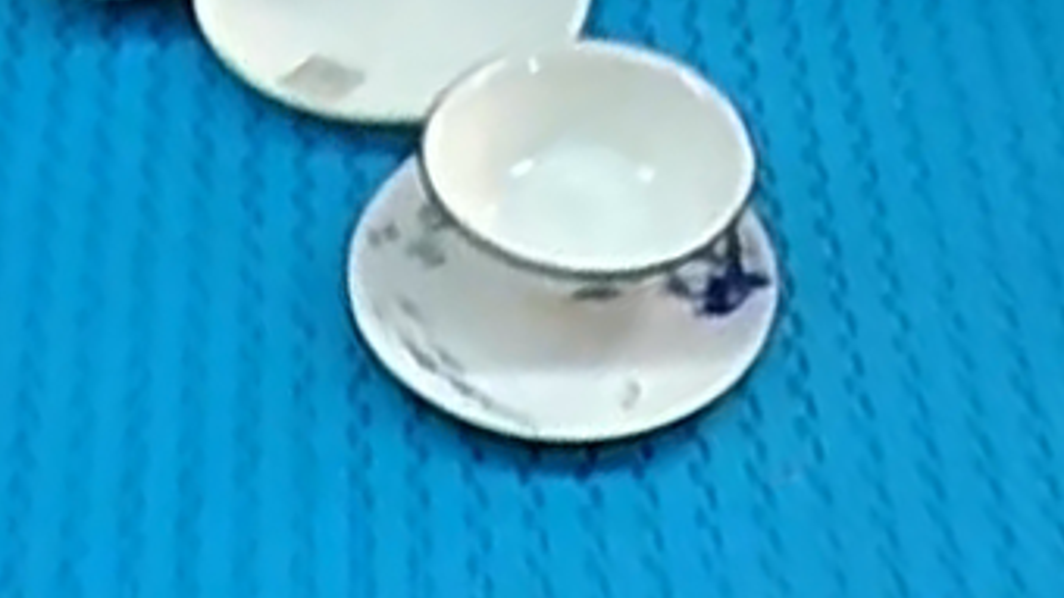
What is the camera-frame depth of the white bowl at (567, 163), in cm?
76.5
